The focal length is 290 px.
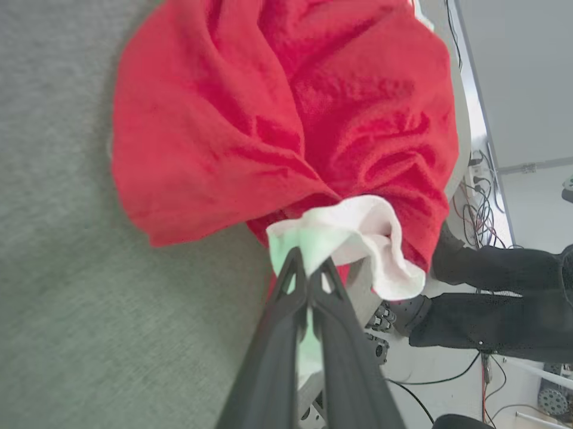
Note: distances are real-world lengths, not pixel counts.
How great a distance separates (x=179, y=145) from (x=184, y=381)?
0.380 feet

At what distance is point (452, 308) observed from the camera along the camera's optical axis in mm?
751

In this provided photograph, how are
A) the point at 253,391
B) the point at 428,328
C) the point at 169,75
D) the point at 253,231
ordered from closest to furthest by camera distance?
the point at 253,391 < the point at 169,75 < the point at 253,231 < the point at 428,328

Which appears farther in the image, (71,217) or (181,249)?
(181,249)

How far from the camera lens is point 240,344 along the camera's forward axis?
0.171 m

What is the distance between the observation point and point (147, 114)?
0.130m

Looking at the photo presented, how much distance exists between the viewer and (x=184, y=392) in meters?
0.152

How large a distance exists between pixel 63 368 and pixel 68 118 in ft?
0.322

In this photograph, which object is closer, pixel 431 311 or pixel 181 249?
pixel 181 249

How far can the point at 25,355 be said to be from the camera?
11.2cm

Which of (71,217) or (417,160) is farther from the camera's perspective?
(417,160)

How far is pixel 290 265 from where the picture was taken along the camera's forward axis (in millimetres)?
88

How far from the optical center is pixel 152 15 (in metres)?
0.135

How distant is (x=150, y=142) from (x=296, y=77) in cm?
9.4

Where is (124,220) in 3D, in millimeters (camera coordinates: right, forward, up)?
(-69, 130, -2)

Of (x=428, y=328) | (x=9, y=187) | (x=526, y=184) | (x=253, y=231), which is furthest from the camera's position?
(x=526, y=184)

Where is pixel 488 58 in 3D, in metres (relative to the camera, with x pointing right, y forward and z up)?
(0.987, 1.303, 0.767)

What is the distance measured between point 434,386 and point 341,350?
136.4 cm

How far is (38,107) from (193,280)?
0.095 meters

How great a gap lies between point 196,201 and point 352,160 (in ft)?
0.281

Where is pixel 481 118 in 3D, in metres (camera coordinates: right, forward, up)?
(1.003, 1.394, 0.497)

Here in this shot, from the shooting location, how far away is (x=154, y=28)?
13.4 cm

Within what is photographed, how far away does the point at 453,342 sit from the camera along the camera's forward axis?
0.747 meters
